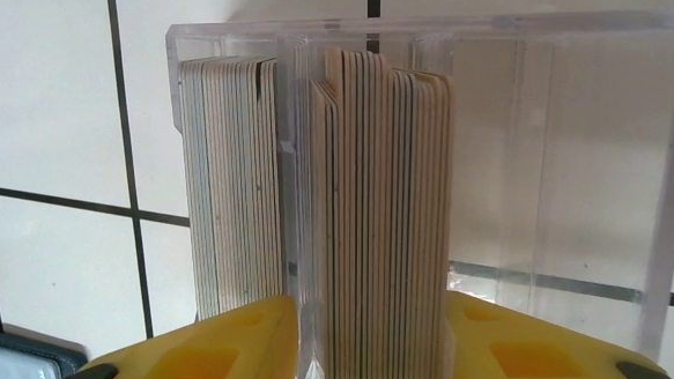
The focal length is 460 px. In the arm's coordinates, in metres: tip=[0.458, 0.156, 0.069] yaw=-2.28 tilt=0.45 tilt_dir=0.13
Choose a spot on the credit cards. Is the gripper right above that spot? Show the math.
Credit cards: pixel (382, 214)
Where the gripper would land: (362, 317)
Gap right in the image ≈ 0.005 m
Gap up in the image ≈ 0.024 m
Image right, in the arm's axes = (cos(yaw), sin(yaw)) = (cos(-2.28), sin(-2.28)) = (-0.651, -0.759)
Image up, in the arm's axes = (-sin(yaw), cos(yaw)) = (0.759, -0.651)
Move = gap right · image right + gap up · image up = 0.005 · (-0.651, -0.759) + 0.024 · (0.759, -0.651) = (0.015, -0.019) m
New position = tip + move = (0.458, 0.156) + (0.015, -0.019) = (0.473, 0.137) m
Distance to move = √(0.015² + (-0.019)²) = 0.024 m
Lined up (within 0.02 m)? 0.024 ≥ 0.02, so no
